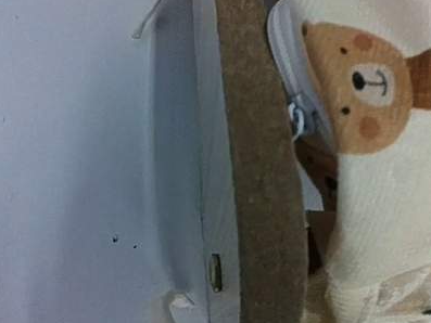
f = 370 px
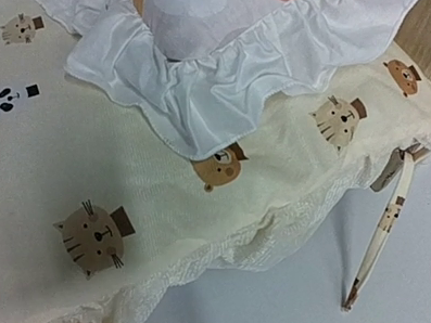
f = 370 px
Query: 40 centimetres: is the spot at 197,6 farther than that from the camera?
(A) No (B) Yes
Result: (A) No
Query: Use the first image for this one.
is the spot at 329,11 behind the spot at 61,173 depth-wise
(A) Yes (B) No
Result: (B) No
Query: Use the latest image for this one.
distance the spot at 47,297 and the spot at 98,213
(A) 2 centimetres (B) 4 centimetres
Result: (B) 4 centimetres
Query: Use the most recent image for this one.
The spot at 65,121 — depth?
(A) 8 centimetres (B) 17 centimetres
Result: (B) 17 centimetres
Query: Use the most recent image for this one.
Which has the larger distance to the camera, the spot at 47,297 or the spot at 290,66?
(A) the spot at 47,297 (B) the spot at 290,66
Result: (B) the spot at 290,66
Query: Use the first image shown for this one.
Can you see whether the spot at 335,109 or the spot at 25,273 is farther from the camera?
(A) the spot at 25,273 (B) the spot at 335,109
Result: (A) the spot at 25,273
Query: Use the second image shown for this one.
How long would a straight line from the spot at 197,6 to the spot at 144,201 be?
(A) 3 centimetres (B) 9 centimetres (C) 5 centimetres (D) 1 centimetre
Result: (B) 9 centimetres
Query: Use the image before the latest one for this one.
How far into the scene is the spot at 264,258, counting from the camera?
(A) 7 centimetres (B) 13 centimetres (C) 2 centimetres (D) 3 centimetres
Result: (A) 7 centimetres
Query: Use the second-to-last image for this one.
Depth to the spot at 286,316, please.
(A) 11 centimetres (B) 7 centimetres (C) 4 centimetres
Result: (B) 7 centimetres
